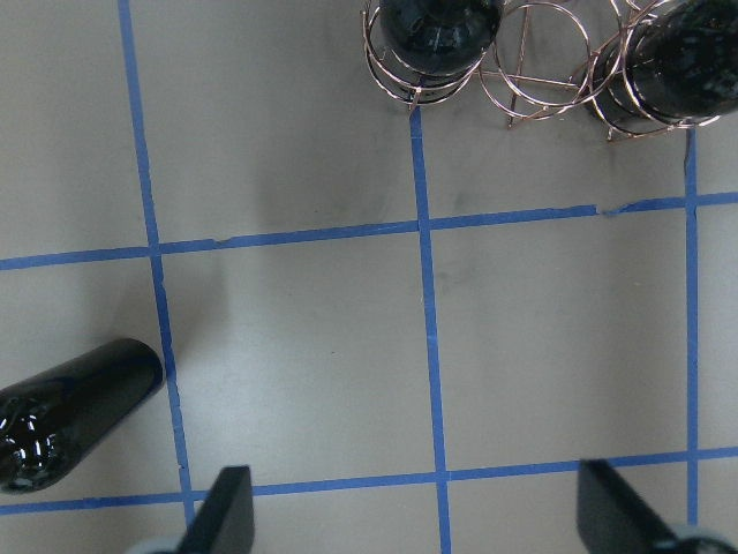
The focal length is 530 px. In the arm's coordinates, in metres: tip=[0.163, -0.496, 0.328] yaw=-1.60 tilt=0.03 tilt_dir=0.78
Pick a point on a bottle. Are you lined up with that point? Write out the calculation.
Bottle: pixel (62, 410)
Going straight down, the gripper lands at: (393, 315)
Error right in the picture ~ -0.220 m
Error up in the picture ~ -0.040 m
Picture right, in the arm's axes = (cos(yaw), sin(yaw)) = (cos(-1.60), sin(-1.60)) = (-0.029, -1.000)
Picture up, in the arm's axes = (-sin(yaw), cos(yaw)) = (1.000, -0.029)
Move = error right * picture right + error up * picture up = -0.220 * (-0.029, -1.000) + (-0.040) * (1.000, -0.029) = (-0.034, 0.221) m
Target = tip + move = (0.163, -0.496) + (-0.034, 0.221) = (0.129, -0.275) m
Distance to move = sqrt((-0.034)**2 + 0.221**2) = 0.224 m
Lined up (within 0.02 m)? 0.224 >= 0.02, so no
